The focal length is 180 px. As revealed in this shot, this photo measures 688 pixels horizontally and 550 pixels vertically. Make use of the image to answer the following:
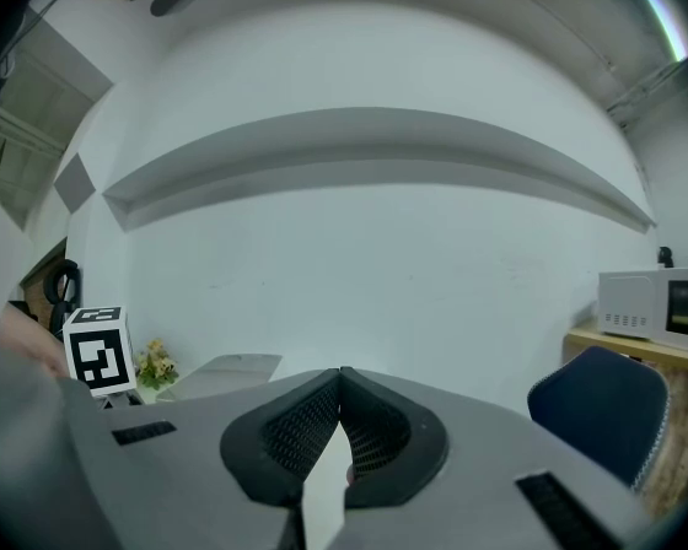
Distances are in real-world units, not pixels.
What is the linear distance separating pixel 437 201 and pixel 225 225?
2.240 ft

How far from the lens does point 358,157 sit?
1.767 ft

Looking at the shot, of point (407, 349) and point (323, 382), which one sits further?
point (407, 349)

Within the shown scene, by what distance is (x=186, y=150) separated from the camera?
0.40 metres

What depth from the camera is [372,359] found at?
1.676ft

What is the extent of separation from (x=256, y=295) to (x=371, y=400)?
1.702ft

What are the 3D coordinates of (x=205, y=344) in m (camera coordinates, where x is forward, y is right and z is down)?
(0.505, -0.457, 0.230)

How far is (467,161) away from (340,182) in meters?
0.47

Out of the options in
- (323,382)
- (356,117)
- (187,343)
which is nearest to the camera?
(323,382)

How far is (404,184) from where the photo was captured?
1.760ft

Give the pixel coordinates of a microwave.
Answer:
[661, 309]

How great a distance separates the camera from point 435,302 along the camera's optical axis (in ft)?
1.71

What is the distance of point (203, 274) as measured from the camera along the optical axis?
518mm

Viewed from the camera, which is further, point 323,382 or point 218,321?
point 218,321

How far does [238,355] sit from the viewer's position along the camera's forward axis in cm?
43.9

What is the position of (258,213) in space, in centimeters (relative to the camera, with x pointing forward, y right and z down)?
(52.8, -26.3, -19.4)

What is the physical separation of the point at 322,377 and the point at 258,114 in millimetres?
609

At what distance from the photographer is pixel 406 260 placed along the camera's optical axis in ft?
1.73
